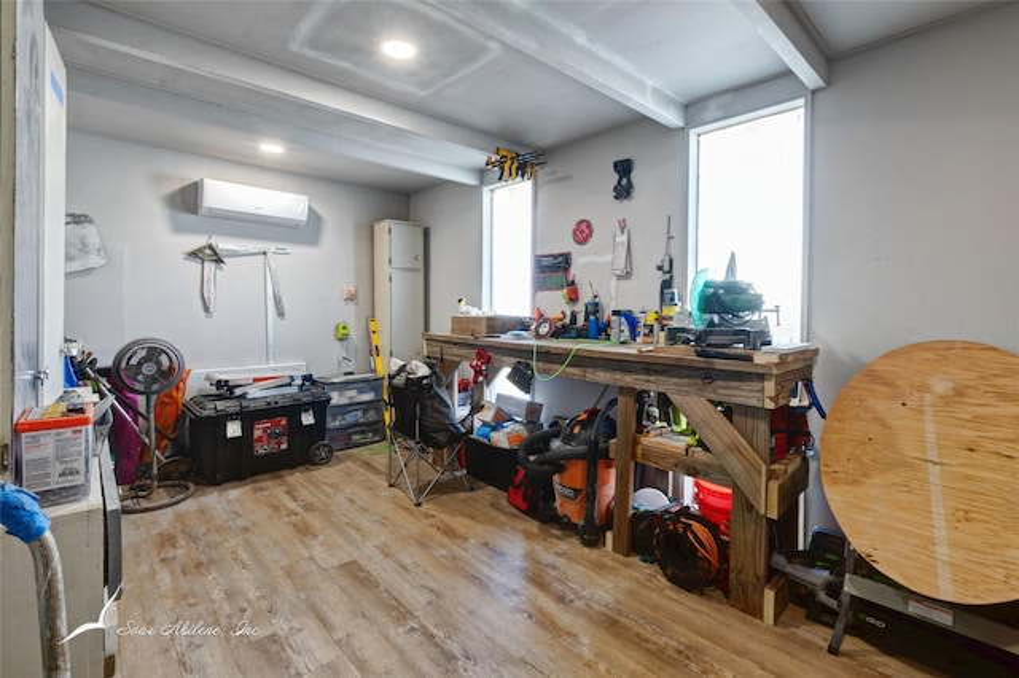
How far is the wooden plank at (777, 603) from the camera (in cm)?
205.1
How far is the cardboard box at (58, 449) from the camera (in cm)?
126.0
